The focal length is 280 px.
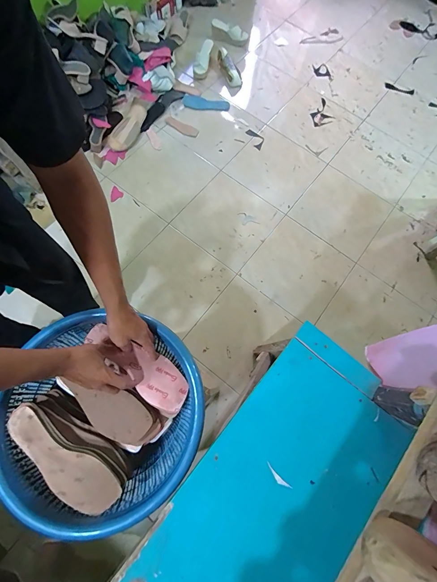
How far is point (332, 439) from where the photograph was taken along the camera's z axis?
52.6cm

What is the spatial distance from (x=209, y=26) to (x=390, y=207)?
4.538 feet

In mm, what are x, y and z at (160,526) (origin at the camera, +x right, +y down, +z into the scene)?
(-95, 391, 467)

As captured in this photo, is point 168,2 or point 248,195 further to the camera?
point 168,2

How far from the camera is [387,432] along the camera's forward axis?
0.527 m

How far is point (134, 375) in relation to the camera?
0.581m

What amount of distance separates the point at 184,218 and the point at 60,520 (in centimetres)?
110.4

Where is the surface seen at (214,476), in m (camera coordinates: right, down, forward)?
(-0.007, 0.324, 0.491)

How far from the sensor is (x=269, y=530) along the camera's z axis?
0.474 m

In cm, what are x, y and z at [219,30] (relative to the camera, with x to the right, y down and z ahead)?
(0.4, -150.5, 162.6)

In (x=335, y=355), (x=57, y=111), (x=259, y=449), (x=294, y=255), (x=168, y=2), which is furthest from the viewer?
(x=168, y=2)

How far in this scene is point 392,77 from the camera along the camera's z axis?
63.11 inches

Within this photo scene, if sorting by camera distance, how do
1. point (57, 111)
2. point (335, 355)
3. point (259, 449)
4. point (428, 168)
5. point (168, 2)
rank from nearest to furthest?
point (57, 111)
point (259, 449)
point (335, 355)
point (428, 168)
point (168, 2)

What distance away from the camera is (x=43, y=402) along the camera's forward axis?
0.577m

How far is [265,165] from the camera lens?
1.422m

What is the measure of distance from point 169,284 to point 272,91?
1.214 meters

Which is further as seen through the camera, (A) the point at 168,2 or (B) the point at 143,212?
(A) the point at 168,2

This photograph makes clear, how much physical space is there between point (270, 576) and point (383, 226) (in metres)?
1.334

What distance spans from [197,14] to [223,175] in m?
1.036

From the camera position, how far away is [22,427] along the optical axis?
525 millimetres

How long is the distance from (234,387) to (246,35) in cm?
195.0

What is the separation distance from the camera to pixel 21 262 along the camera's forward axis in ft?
1.664

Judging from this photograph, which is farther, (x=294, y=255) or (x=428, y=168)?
(x=428, y=168)
